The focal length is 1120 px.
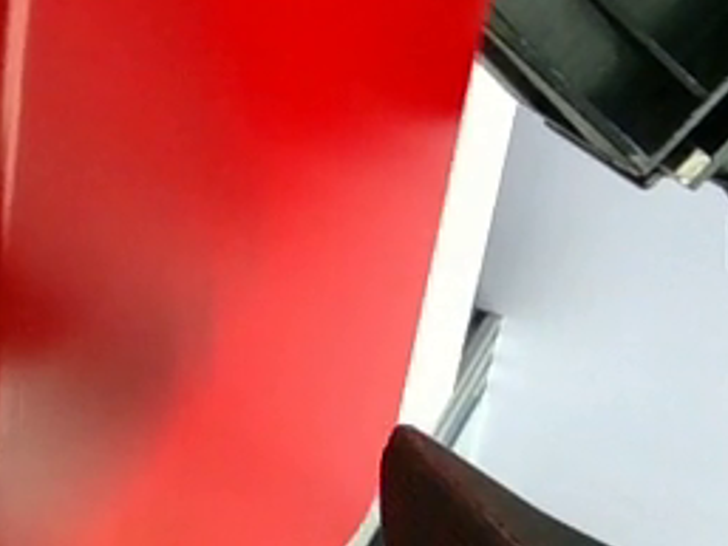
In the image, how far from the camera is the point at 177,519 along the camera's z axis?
6.18 inches

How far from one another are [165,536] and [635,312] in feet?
2.475

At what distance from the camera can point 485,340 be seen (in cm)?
86.9

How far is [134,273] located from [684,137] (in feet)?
0.701

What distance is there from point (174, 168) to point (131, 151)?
1.1 centimetres

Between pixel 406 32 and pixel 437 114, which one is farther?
pixel 437 114

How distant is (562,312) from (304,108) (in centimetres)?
75.7

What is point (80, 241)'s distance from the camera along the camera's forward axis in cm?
11.3

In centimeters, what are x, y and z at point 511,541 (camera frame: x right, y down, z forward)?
(1.3, 2.4, 10.1)

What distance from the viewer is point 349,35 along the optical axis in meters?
0.164

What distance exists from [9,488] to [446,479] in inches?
1.82

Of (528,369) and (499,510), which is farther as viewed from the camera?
(528,369)

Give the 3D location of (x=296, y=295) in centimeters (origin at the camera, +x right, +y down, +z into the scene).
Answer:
(-1.1, 0.4, 17.7)

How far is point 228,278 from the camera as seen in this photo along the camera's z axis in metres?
0.152

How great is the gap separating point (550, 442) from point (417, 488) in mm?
865

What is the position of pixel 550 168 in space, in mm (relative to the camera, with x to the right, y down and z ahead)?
(129, -74, 830)

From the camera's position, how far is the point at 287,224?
0.543 ft

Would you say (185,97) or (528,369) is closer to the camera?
(185,97)

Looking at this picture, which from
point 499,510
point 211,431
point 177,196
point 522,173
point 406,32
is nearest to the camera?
point 499,510

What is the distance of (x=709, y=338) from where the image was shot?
866mm

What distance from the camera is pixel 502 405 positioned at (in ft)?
3.177

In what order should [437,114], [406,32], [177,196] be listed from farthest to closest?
[437,114], [406,32], [177,196]

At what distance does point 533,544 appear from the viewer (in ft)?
0.331
